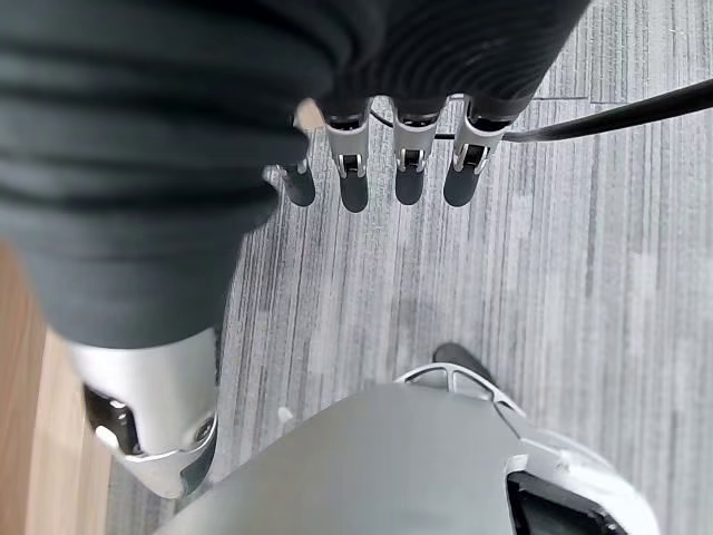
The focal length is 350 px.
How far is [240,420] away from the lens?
64.2 centimetres

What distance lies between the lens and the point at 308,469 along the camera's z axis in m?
0.088

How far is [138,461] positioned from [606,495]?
0.125 metres

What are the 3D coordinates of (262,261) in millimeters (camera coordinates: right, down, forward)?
(-143, -44, 665)

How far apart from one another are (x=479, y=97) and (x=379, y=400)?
0.095 metres

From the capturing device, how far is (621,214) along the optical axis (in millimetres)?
581

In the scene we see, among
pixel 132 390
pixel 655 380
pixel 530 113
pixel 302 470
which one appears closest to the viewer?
pixel 132 390

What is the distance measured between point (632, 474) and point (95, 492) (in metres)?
0.904

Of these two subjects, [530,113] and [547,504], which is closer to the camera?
[547,504]

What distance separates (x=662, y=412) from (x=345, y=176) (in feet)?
2.228

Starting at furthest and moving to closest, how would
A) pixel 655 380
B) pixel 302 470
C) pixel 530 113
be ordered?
pixel 530 113, pixel 655 380, pixel 302 470

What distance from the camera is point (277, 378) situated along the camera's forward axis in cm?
64.0

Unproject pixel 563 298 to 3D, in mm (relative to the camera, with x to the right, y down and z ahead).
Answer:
(372, 23, 583)

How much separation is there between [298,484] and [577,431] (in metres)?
0.647

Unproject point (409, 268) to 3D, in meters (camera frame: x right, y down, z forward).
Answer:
(0.127, -0.029, 0.624)

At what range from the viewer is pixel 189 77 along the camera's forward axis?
0.044 meters

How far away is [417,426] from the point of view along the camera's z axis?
0.104 metres

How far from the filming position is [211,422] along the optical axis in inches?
3.59

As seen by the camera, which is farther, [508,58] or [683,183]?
[683,183]

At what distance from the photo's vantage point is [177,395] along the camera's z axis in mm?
73

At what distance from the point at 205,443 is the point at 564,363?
63.4cm

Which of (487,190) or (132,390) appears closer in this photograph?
(132,390)

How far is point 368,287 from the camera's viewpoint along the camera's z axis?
2.072ft
